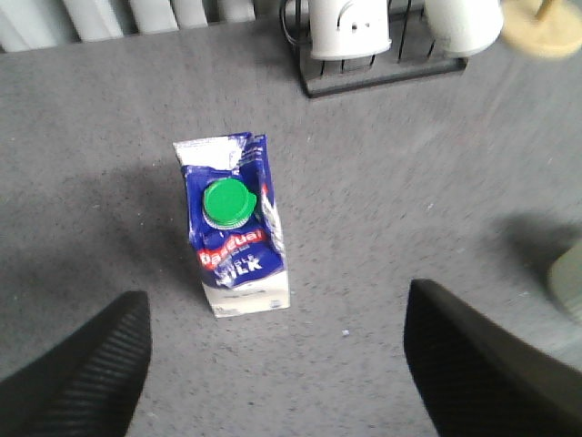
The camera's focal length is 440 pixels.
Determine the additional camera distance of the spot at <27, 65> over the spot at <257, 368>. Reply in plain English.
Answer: 7.7 inches farther.
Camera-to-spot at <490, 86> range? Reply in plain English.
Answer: Estimated at 24.1 inches.
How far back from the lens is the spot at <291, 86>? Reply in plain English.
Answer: Approximately 24.0 inches.
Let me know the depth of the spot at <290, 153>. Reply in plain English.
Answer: Roughly 21.8 inches.
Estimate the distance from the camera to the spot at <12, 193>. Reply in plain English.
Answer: 20.6 inches.
